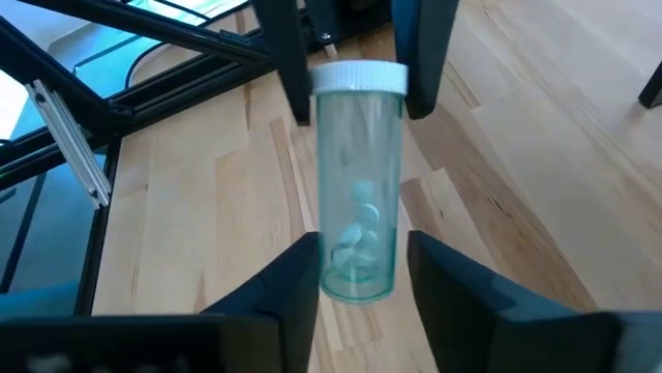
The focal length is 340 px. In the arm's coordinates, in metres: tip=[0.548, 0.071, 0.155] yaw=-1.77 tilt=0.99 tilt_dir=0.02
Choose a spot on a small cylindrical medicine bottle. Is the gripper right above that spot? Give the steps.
Small cylindrical medicine bottle: pixel (358, 187)
Spot straight below the gripper: (369, 244)
Offset right in the image ≈ 0.003 m
Offset up in the image ≈ 0.006 m
Image right, in the arm's axes = (cos(yaw), sin(yaw)) = (cos(-1.77), sin(-1.77)) = (-0.198, -0.980)
Image up, in the arm's axes = (-sin(yaw), cos(yaw)) = (0.980, -0.198)
Move = offset right * image right + offset up * image up = 0.003 * (-0.198, -0.980) + 0.006 * (0.980, -0.198) = (0.005, -0.004) m
New position = tip + move = (0.548, 0.071) + (0.005, -0.004) = (0.553, 0.067) m
Length of the move = sqrt(0.005^2 + (-0.004)^2) = 0.006 m
Lined up (within 0.02 m)? 0.006 < 0.02, so yes
